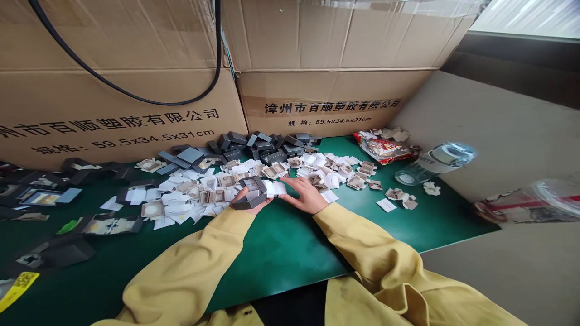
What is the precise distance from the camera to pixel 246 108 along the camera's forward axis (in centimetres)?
42.4

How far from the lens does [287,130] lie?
1.720 ft

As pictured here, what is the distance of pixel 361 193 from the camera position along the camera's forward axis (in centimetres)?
44.1

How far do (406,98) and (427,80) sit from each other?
0.239ft

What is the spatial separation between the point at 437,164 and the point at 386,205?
18.6 cm

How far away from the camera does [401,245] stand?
0.933ft

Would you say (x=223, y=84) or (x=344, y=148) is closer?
(x=223, y=84)

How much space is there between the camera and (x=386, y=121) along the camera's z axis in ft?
2.013

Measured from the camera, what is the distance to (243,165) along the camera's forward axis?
45.7 cm

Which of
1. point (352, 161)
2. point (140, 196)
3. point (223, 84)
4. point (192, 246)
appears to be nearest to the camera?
point (192, 246)

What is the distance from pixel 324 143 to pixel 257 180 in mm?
481

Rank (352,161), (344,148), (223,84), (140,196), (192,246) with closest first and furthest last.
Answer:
(192,246), (223,84), (140,196), (352,161), (344,148)

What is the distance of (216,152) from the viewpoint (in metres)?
0.465

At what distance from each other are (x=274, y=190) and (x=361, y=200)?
0.264 metres

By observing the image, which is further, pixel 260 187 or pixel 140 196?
pixel 140 196

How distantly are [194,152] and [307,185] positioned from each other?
34.6 cm

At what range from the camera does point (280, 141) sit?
1.670ft

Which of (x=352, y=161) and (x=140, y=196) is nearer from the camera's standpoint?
(x=140, y=196)

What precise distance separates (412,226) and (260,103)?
0.596 metres

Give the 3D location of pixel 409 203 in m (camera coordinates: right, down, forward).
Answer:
(0.341, 0.148, 0.412)

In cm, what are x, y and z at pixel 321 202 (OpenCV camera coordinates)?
(7.2, 11.8, 33.1)

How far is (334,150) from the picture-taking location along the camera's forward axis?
64.8 centimetres

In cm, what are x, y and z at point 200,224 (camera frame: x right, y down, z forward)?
(-21.6, 19.6, 35.1)
